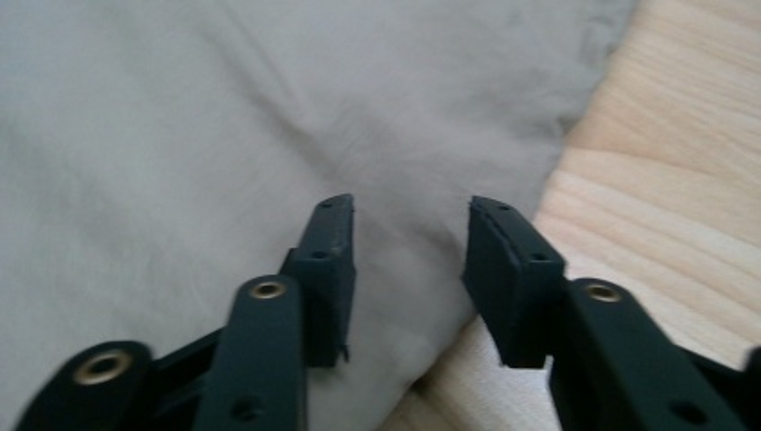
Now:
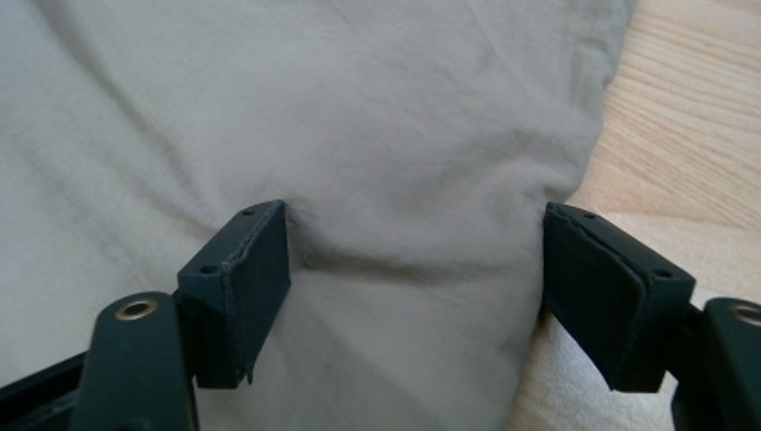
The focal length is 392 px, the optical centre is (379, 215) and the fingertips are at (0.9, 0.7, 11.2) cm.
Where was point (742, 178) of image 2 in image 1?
[716, 140]
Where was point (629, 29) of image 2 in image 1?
[633, 22]
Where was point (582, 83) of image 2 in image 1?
[590, 47]
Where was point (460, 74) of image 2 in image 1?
[493, 25]
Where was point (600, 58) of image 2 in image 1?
[606, 32]
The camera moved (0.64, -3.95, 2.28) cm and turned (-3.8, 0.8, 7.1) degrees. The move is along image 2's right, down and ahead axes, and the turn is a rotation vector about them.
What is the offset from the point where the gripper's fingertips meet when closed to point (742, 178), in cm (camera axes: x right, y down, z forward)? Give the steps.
Same point in image 1: (716, 140)
Lens distortion: small
Without the rotation = (716, 140) rotated by (3.8, -0.8, -7.1) degrees = (699, 72)
Shift in y = 72 − 178 = -106 px
Pixels from centre = 72 − 215 = -143 px
Depth = (focal length × move down − pixels from centre × move ahead) ÷ shift = (392 × (-3.95) − (-143) × 2.28) ÷ (-106) = (-1548.4 − (-326.04)) ÷ (-106) = -1222.36 ÷ (-106) = 11.5 cm
Right of the camera ≈ 10.8 cm
Down from the camera ≈ -1.1 cm
From the fingertips = (right, down, depth) − fingertips = (10.8, -1.1, 11.5) − (0.9, 0.7, 11.2) = (9.9, -1.8, 0.3) cm
Between the fingers? no
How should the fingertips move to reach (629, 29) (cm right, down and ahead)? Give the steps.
Same point in image 1: (633, 22)
Lens distortion: small
Without the rotation = (633, 22) rotated by (3.8, -0.8, -7.1) degrees = (607, -41)
Shift in y = -41 − 29 = -70 px
Pixels from centre = -41 − 215 = -256 px
Depth = (focal length × move down − pixels from centre × move ahead) ÷ shift = (392 × (-3.95) − (-256) × 2.28) ÷ (-70) = (-1548.4 − (-583.68)) ÷ (-70) = -964.72 ÷ (-70) = 13.8 cm
Right of the camera = (x − centre x) × depth ÷ focal length = (629 − 379) × 13.8 ÷ 392 = 8.8 cm
Down from the camera = (y − centre y) × depth ÷ focal length = (29 − 215) × 13.8 ÷ 392 = -6.5 cm
From the fingertips = (right, down, depth) − fingertips = (8.8, -6.5, 13.8) − (0.9, 0.7, 11.2) = (7.9, -7.2, 2.6) cm
Between the fingers? no
